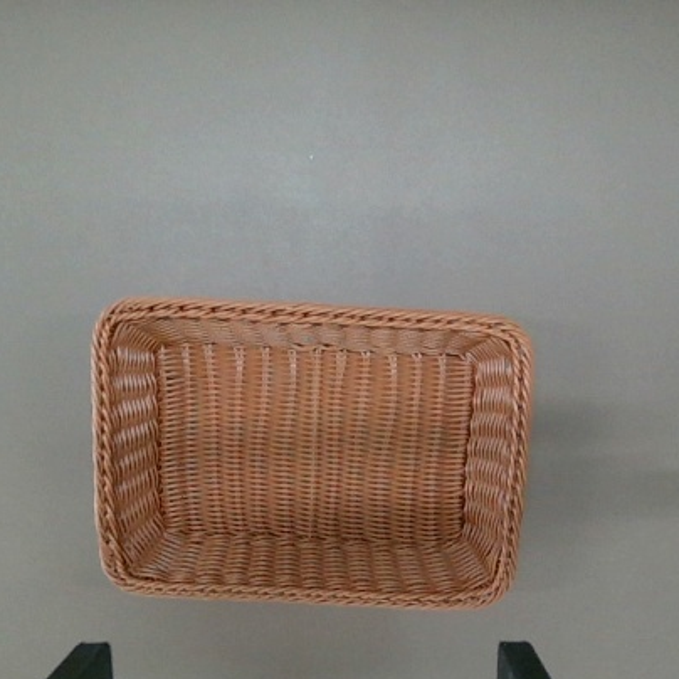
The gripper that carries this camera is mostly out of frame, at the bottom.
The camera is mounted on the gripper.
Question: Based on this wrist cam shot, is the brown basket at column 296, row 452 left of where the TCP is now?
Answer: yes

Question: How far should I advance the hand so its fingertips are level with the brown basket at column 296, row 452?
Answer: Around 41.0 cm to go.

